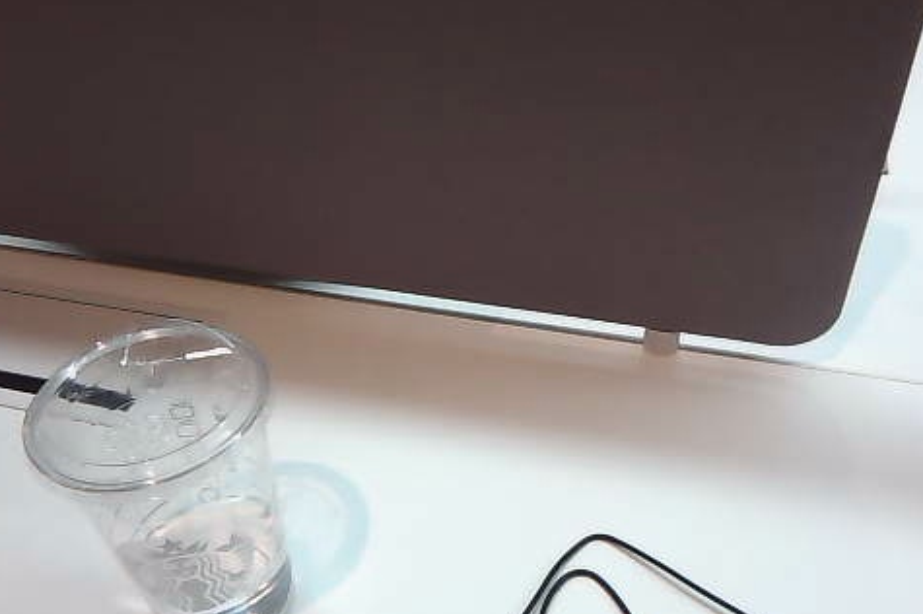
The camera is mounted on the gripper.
- How long is the taller logo cup at [171, 478] at its longest point? Reply in plain English.
- Estimated 153 mm.
- To grasp the taller logo cup at [171, 478], what opening width is needed? Reply in plain English.
- Something like 79 mm.
- How far away does the grey partition at [436, 90] sit from the point where this was shot? Reply in plain English.
- It's about 474 mm away.
